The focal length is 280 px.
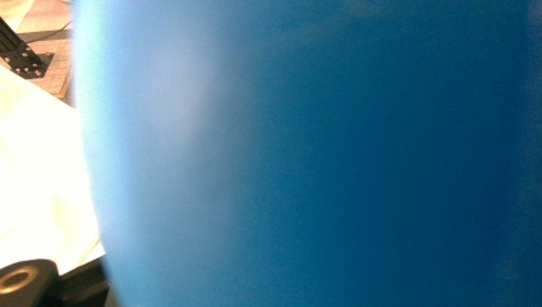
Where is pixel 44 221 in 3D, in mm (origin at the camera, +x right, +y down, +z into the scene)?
(-228, 69, 278)

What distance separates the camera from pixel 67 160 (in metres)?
0.320

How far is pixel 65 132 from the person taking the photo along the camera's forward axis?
1.106ft

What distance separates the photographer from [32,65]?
1.353 meters

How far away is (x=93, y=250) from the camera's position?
1.046ft

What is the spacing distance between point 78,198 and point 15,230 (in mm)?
64

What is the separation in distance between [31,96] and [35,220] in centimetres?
17.4

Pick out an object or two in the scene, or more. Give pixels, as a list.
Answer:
- blue bottle (320, 154)

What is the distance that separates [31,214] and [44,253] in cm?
4.2

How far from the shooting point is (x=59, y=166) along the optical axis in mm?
310

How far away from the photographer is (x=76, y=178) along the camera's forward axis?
31.9cm

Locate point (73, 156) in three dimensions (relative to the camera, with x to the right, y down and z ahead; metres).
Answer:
(-0.233, 0.004, 0.326)

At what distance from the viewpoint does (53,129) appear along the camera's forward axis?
331 millimetres

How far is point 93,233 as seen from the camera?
0.323 m
